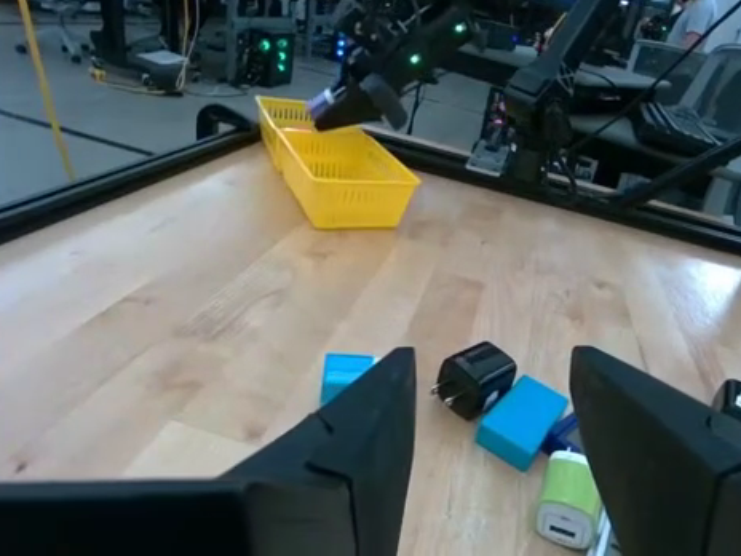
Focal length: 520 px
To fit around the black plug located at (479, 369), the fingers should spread 2 inches.
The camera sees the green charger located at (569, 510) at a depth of 10 inches.
